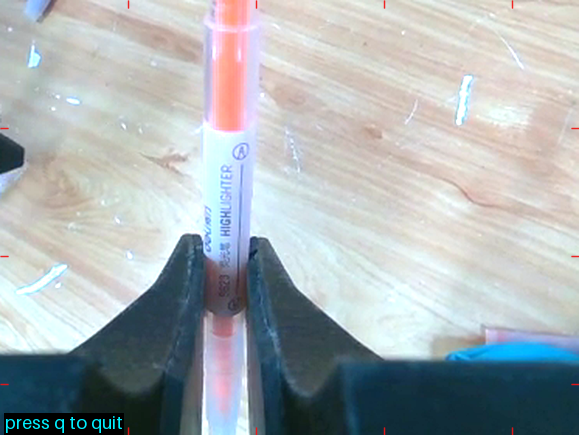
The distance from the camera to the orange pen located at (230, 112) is 11 centimetres.
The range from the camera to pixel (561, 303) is 29 centimetres.
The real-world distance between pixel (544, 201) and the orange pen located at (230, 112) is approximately 24 centimetres.
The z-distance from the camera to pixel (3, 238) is 34 centimetres.
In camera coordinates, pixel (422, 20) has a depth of 32 centimetres.
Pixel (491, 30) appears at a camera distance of 31 centimetres.
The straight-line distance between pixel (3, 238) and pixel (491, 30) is 29 centimetres.
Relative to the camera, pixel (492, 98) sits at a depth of 31 centimetres.
